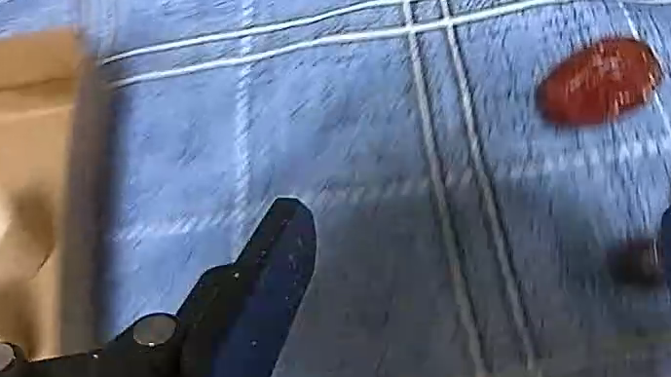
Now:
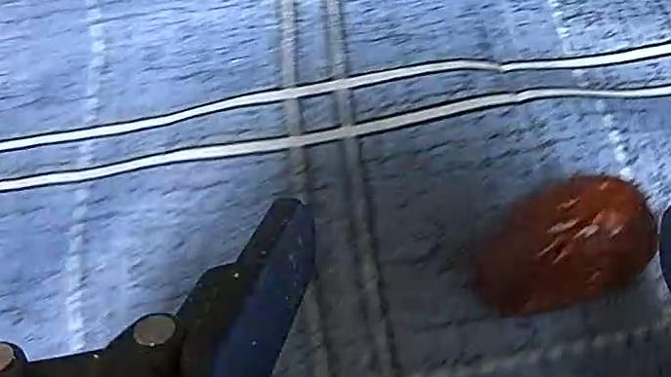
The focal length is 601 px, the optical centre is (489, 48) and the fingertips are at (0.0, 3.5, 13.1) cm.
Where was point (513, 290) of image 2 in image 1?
[564, 111]
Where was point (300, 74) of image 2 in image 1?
out of view
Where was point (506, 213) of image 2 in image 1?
[559, 64]
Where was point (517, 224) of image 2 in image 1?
[567, 69]
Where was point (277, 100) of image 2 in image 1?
[395, 3]
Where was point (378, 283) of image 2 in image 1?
[472, 112]
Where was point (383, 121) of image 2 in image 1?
[472, 14]
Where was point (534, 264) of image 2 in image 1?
[578, 92]
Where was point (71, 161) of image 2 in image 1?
[234, 50]
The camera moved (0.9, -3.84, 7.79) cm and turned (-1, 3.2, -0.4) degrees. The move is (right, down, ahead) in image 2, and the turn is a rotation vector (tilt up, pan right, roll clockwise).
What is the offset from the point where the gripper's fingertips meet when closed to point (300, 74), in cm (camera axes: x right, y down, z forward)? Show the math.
Same point in image 1: out of view, so can't triangulate
Depth ≈ 17.4 cm
Right of the camera ≈ -5.7 cm
Down from the camera ≈ 0.8 cm
From the fingertips = (right, down, depth) - fingertips = (-5.7, 0.8, 17.4) - (0.0, 3.5, 13.1) = (-5.7, -2.7, 4.3) cm
Would closing now pinch that exact spot? no
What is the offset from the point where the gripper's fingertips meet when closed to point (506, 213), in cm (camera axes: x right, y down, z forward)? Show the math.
Same point in image 1: (559, 64)
Lens distortion: small
With the camera's turn undone = (559, 64) rotated by (1, -3.2, 0.4) degrees = (525, 54)
Parallax in y = 54 - 213 = -159 px
Pixels from centre = 54 - 48 = 6 px
Depth = (focal length × move down - pixels from centre × move ahead) / parallax = (601 × (-3.84) - 6 × 7.79) / (-159) = (-2307.84 - 46.74) / (-159) = -2354.58 / (-159) = 14.8 cm
Right of the camera = (x - centre x) × depth / focal length = (506 - 489) × 14.8 / 601 = 0.4 cm
Down from the camera = (y - centre y) × depth / focal length = (213 - 48) × 14.8 / 601 = 4.1 cm
From the fingertips = (right, down, depth) - fingertips = (0.4, 4.1, 14.8) - (0.0, 3.5, 13.1) = (0.4, 0.6, 1.7) cm
Would closing now pinch that exact spot? maybe
